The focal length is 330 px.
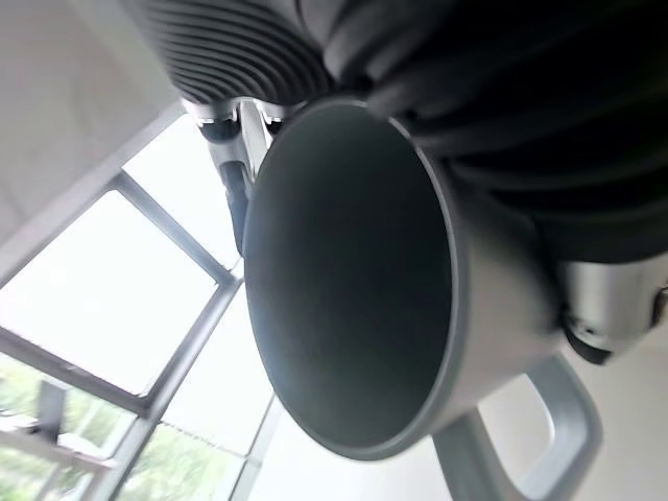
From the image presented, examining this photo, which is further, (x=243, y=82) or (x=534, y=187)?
(x=243, y=82)

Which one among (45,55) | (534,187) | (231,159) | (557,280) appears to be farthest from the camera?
(45,55)

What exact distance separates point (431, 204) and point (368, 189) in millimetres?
24

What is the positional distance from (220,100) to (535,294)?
0.361 ft

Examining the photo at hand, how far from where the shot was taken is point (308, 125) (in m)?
0.09

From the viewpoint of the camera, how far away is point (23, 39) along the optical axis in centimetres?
103.3

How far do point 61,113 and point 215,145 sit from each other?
1489 mm

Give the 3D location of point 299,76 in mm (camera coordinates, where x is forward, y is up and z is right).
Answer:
(88, 52, -11)

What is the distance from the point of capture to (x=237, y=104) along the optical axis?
0.430 ft

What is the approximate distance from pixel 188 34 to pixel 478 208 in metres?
0.08

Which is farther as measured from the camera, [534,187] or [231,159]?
[231,159]

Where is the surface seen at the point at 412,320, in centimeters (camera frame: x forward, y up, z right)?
(12.8, -2.0, 2.8)

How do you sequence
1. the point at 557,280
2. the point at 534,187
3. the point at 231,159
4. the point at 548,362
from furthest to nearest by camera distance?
the point at 231,159 → the point at 548,362 → the point at 557,280 → the point at 534,187

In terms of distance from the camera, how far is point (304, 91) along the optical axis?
0.09 meters

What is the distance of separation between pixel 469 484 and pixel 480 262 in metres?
0.06

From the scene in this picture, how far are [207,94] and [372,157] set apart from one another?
5.7 cm

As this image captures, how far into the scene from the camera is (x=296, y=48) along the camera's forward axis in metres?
0.08

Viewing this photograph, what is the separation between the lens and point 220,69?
0.09m

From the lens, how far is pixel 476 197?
2.44 inches

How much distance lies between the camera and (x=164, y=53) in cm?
9.0

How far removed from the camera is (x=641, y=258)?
0.06 meters

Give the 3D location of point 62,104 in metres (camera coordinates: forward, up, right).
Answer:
(1.163, 0.594, -0.998)
